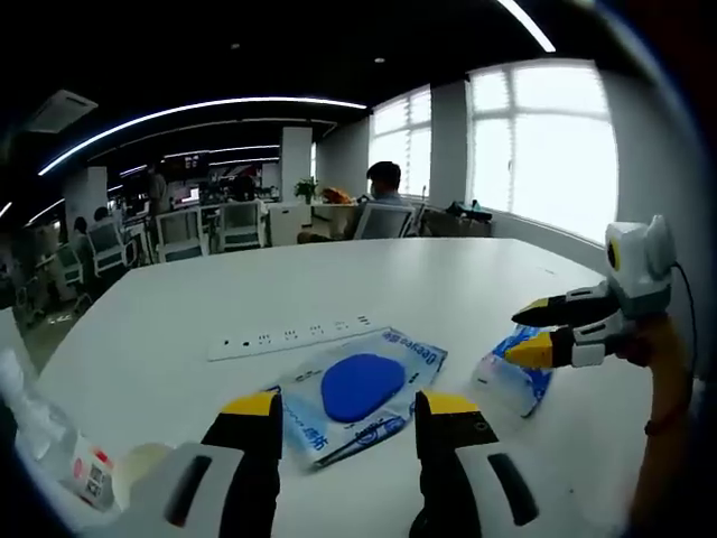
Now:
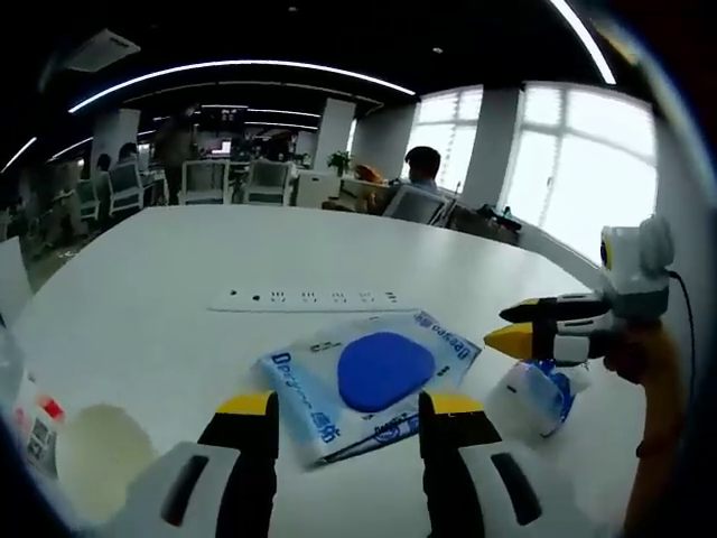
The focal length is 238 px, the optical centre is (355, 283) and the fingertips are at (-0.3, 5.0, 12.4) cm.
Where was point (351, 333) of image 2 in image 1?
[329, 360]
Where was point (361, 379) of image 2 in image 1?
[342, 396]
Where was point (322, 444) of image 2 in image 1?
[314, 452]
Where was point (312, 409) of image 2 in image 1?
[303, 426]
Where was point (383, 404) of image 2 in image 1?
[362, 414]
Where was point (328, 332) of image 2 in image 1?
[310, 362]
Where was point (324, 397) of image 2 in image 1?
[312, 415]
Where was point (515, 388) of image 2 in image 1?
[485, 379]
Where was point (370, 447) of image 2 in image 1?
[355, 450]
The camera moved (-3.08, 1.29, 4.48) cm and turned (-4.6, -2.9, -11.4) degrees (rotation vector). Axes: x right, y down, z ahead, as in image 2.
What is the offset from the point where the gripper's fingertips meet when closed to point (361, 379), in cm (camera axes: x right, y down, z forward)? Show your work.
Match in image 1: (342, 396)
Lens distortion: too large to triangulate
Depth by eye ≈ 20.0 cm
Right of the camera ≈ 0.5 cm
Down from the camera ≈ 8.6 cm
From the fingertips = (right, down, depth) − fingertips = (0.5, 8.6, 20.0) − (-0.3, 5.0, 12.4) = (0.8, 3.6, 7.6) cm
If I closed now, would that point be between the fingertips? no
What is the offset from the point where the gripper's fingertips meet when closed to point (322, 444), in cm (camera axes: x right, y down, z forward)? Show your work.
Match in image 1: (314, 452)
Lens distortion: too large to triangulate
Depth by eye ≈ 13.5 cm
Right of the camera ≈ -2.3 cm
Down from the camera ≈ 11.1 cm
From the fingertips = (right, down, depth) − fingertips = (-2.3, 11.1, 13.5) − (-0.3, 5.0, 12.4) = (-2.0, 6.1, 1.1) cm
If I closed now, would that point be between the fingertips? no
